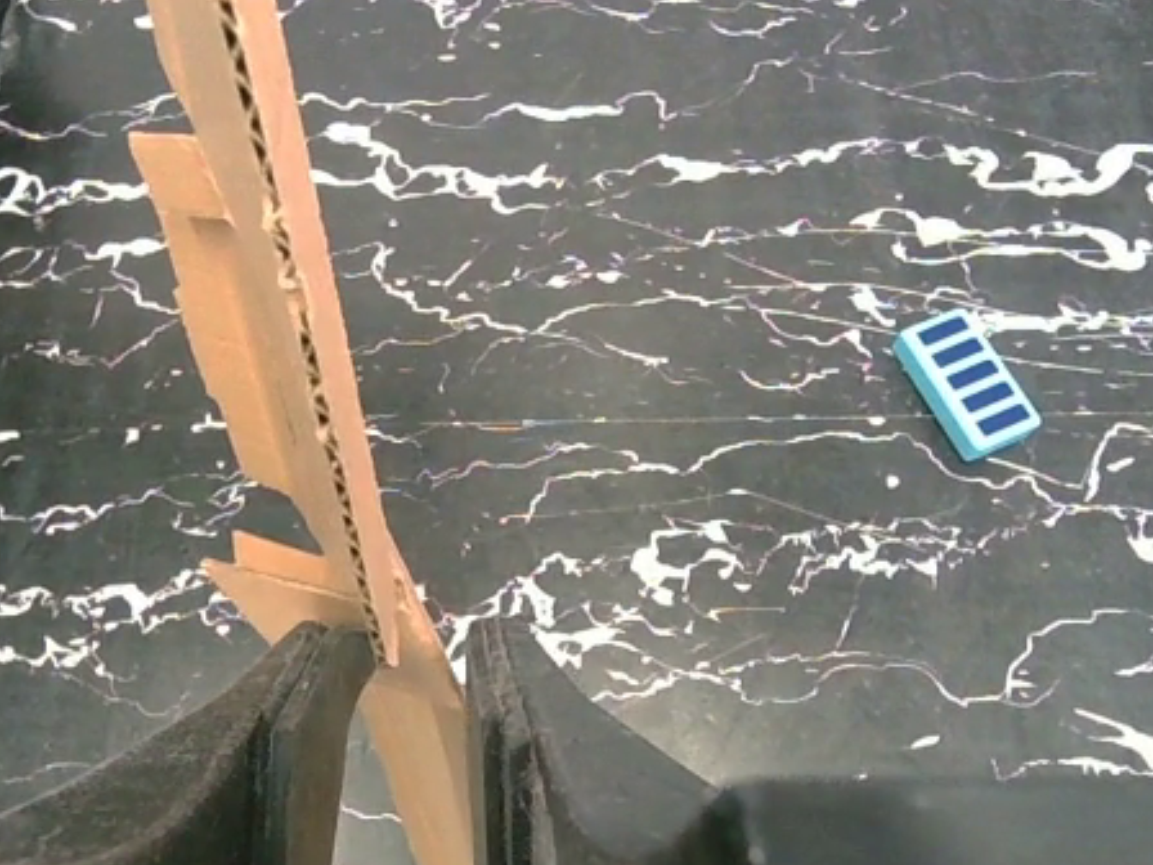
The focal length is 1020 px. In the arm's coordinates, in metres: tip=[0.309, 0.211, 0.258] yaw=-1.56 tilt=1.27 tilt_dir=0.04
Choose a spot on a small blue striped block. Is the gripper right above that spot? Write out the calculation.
Small blue striped block: pixel (976, 400)
Where the gripper would land: (473, 822)
Gap right in the picture ≈ 0.201 m
Gap up in the picture ≈ 0.153 m
Picture right, in the arm's axes = (cos(yaw), sin(yaw)) = (cos(-1.56), sin(-1.56)) = (0.011, -1.000)
Picture up, in the arm's axes = (-sin(yaw), cos(yaw)) = (1.000, 0.011)
Move = gap right × picture right + gap up × picture up = 0.201 × (0.011, -1.000) + 0.153 × (1.000, 0.011) = (0.155, -0.199) m
New position = tip + move = (0.309, 0.211) + (0.155, -0.199) = (0.464, 0.012) m
Length of the move = √(0.155² + (-0.199)²) = 0.252 m
Lined up (within 0.02 m)? 0.252 ≥ 0.02, so no
